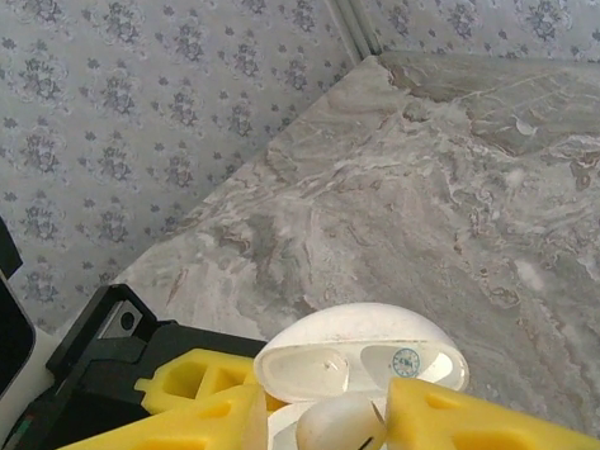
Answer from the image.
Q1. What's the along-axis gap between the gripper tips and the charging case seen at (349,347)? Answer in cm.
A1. 1.4 cm

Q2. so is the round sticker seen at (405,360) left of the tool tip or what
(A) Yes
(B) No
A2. B

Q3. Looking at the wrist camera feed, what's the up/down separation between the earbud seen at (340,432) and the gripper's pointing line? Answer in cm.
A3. 0.1 cm down

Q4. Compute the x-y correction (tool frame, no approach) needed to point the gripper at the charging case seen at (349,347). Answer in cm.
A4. 0.4 cm to the right, 0.2 cm up

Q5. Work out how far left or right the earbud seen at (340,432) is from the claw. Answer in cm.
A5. 0.2 cm to the right

